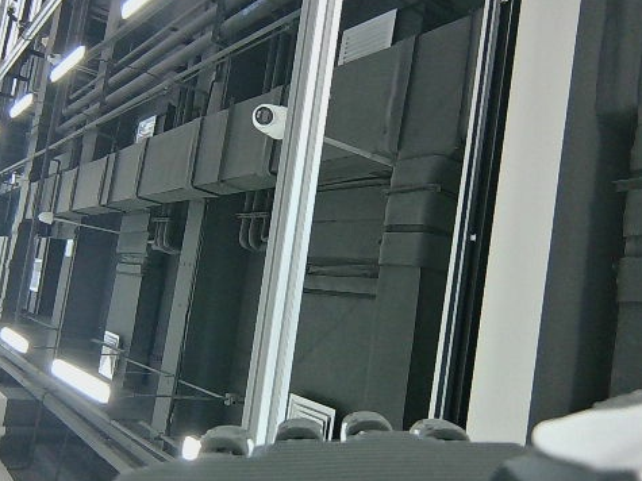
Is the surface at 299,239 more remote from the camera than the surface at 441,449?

yes

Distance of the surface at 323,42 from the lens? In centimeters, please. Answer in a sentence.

I'd estimate 106.7 cm.

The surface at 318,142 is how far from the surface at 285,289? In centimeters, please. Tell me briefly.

25.5 cm

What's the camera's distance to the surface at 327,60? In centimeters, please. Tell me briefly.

Estimated at 106.3 cm.

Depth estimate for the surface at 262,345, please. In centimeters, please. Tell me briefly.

Roughly 100.7 cm from the viewpoint.

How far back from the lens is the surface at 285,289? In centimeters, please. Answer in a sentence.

That's 100.6 cm.

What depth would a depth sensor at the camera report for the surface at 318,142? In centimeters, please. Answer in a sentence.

That's 104.2 cm.

